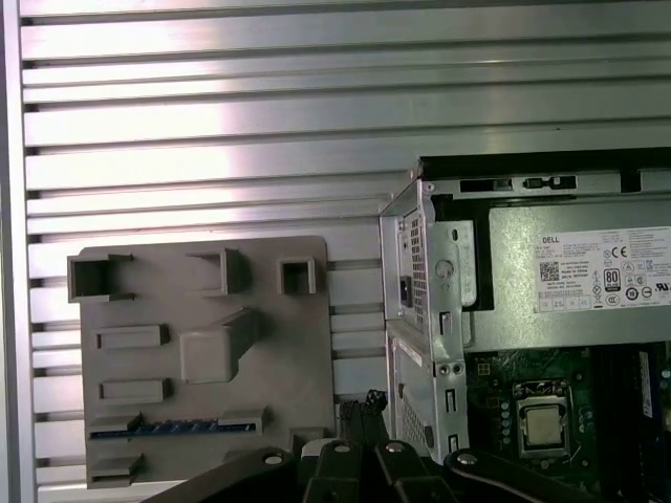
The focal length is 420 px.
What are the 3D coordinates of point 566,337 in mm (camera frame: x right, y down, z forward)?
(123, 43, 219)

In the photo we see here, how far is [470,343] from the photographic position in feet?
0.711

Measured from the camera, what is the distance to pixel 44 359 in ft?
1.208

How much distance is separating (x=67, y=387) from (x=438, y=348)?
34.0 centimetres

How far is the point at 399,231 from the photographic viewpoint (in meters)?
0.351

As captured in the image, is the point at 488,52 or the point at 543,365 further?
the point at 488,52

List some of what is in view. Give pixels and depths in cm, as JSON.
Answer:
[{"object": "gray holder", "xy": [200, 315], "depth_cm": 36.4}]

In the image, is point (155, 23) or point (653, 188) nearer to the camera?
point (653, 188)

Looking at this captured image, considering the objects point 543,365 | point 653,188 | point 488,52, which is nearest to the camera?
point 653,188

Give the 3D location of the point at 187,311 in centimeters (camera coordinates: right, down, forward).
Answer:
(-12.9, 4.8, 36.3)

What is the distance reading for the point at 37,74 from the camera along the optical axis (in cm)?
37.7

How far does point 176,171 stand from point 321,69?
0.161 m

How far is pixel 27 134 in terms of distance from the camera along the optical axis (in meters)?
0.374

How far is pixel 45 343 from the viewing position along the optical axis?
0.369m

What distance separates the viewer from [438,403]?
0.662ft

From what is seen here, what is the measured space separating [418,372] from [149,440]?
26.1 cm

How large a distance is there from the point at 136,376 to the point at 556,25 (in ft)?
1.636

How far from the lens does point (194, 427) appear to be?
1.137ft
